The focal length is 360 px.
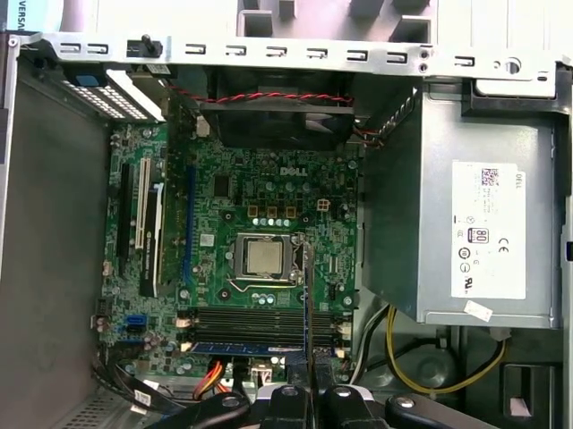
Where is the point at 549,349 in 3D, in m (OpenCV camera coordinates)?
(0.160, 0.080, 0.212)

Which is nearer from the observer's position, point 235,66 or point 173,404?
point 235,66

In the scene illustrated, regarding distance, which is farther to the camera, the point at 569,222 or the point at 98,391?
the point at 98,391

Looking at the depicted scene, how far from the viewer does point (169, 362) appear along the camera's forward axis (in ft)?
1.100

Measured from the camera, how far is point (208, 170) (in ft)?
1.138

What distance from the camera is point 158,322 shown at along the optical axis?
0.338 m

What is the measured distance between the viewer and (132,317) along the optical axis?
0.331m

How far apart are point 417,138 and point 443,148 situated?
0.016m

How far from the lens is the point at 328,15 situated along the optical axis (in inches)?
14.37

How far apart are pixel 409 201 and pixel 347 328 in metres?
0.152

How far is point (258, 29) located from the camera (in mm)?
342

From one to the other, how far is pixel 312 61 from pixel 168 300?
25.4 centimetres

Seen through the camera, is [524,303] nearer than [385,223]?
Yes

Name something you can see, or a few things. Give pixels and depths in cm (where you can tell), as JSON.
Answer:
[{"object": "processor socket", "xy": [264, 257], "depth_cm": 33.7}, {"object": "blue strip", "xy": [241, 347], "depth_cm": 32.3}, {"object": "ram", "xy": [307, 305]}]

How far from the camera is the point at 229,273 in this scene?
341mm

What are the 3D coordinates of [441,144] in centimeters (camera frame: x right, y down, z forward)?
(9.1, -4.3, 20.6)

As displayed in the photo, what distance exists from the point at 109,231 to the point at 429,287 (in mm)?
290

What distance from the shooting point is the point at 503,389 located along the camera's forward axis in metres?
0.200
